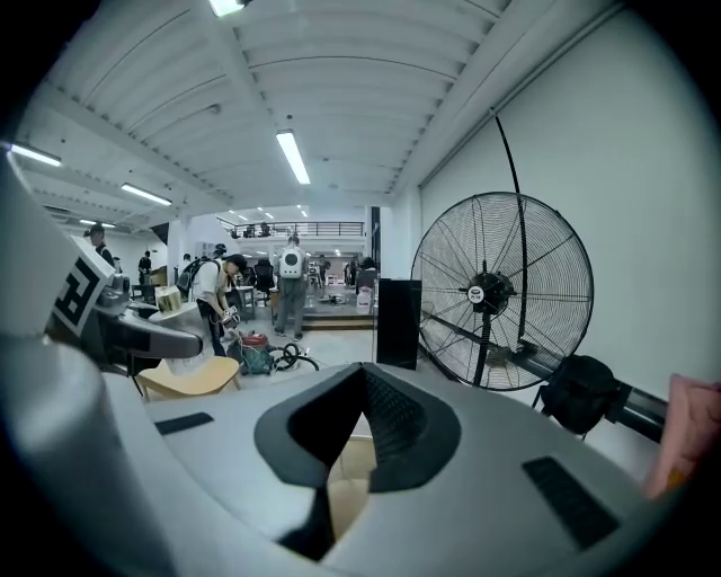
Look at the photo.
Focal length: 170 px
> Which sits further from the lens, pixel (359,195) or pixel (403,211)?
Pixel (359,195)
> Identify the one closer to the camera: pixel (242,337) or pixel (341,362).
Pixel (242,337)
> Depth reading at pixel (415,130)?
Approx. 1.74 m
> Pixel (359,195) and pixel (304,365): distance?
Approx. 3.62 m
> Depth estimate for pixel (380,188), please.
Approx. 3.55 m
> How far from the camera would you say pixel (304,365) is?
Approx. 1.92 m
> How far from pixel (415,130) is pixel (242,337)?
Approx. 3.30 m
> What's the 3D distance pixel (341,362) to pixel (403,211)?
Approx. 2.78 m
